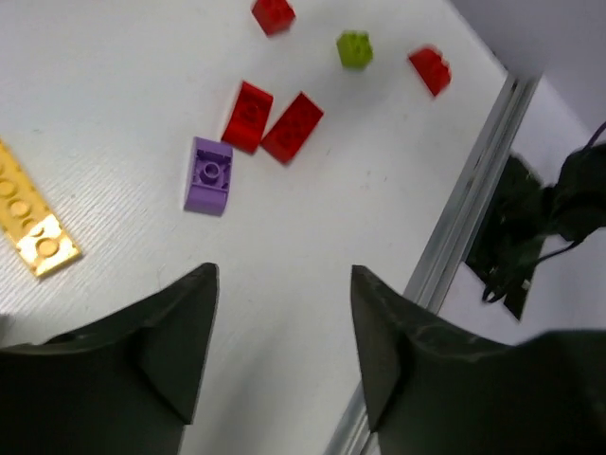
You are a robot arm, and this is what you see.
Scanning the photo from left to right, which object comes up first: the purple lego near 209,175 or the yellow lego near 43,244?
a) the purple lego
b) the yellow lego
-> b
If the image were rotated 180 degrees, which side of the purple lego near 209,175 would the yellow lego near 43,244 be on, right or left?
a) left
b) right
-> b
